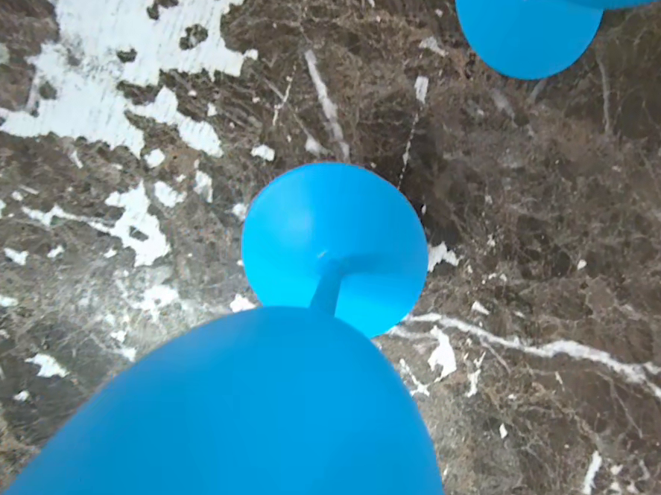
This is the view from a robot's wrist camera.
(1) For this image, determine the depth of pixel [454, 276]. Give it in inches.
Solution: About 10.4 in.
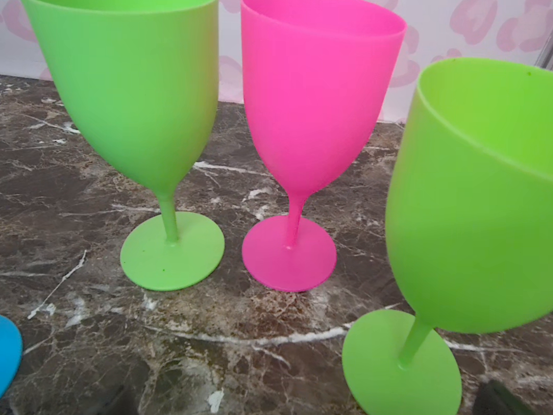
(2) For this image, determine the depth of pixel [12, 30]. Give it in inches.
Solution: About 18.7 in.
